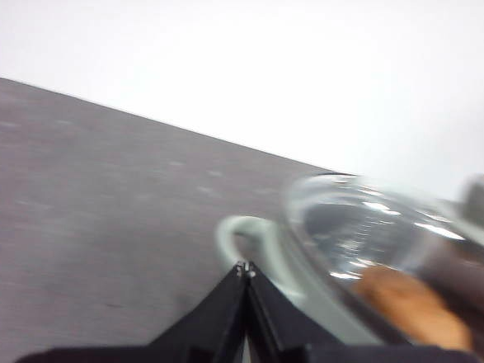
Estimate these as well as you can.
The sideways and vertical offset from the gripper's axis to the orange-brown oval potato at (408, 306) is 12.3 centimetres right and 10.4 centimetres down.
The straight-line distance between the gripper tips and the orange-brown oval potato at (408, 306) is 20.2 centimetres.
